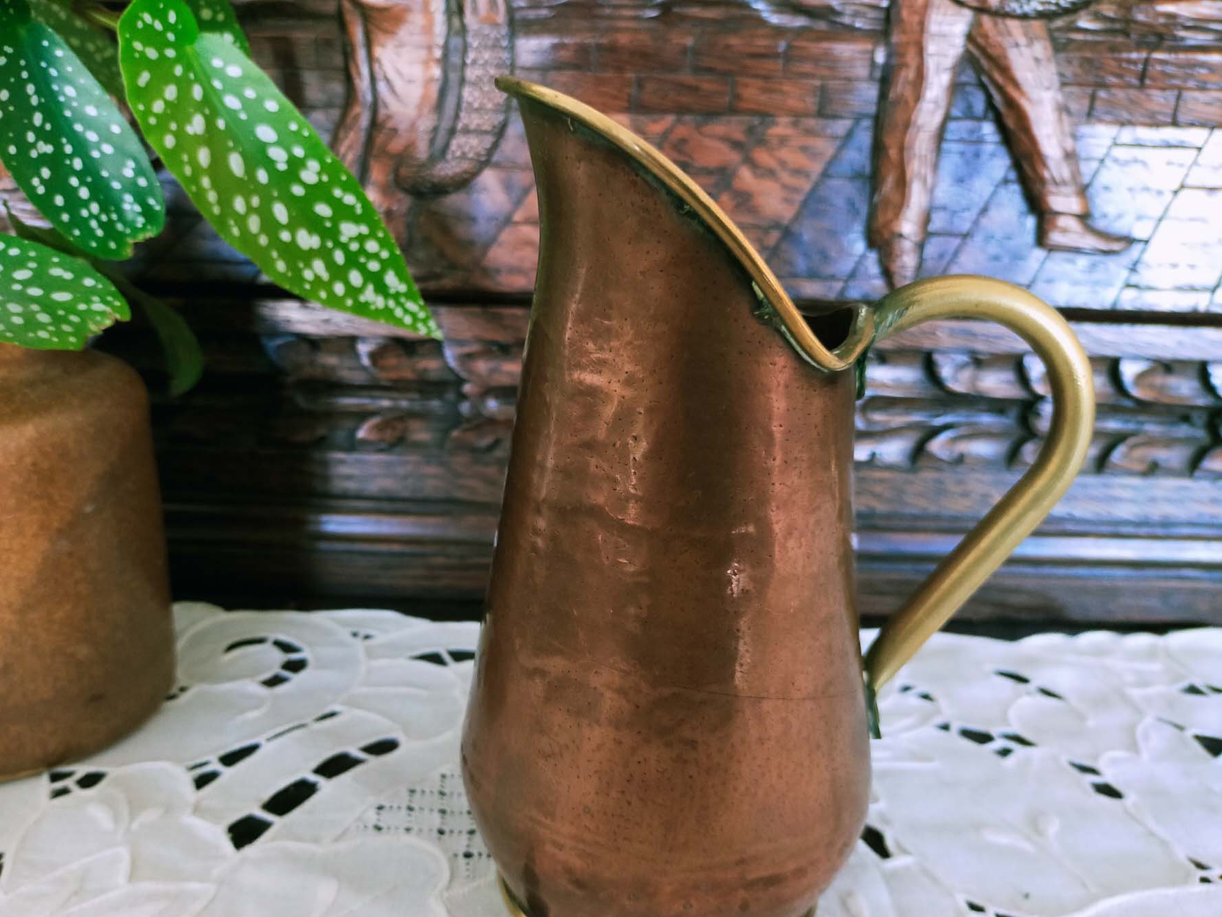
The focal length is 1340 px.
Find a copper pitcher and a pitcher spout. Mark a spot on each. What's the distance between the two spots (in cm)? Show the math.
Copper pitcher: at (694, 571), depth ≈ 32.6 cm
Pitcher spout: at (690, 204), depth ≈ 30.6 cm
Gap in the image plane ≈ 8.5 cm
Depth gap = 32.6 − 30.6 = 2.0 cm
Straight-line distance = √(gap in the image plane² + depth gap²) = √(8.5² + 2.0²) = 8.7 cm
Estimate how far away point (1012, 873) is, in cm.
42.3
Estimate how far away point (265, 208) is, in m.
0.402
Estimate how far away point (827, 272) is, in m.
0.548
